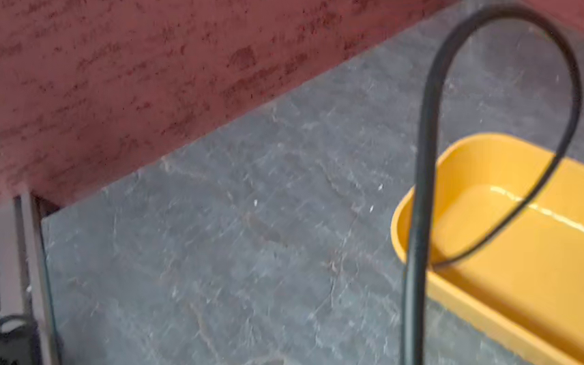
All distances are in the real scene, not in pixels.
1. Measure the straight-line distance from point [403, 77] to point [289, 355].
Best guess: 381 millimeters.
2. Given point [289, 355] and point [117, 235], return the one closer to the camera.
Point [289, 355], I think.
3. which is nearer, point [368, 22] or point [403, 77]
That would be point [403, 77].
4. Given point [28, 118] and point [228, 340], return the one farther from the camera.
Probably point [28, 118].
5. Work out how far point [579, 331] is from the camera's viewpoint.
The camera is 330 millimeters from point [579, 331].
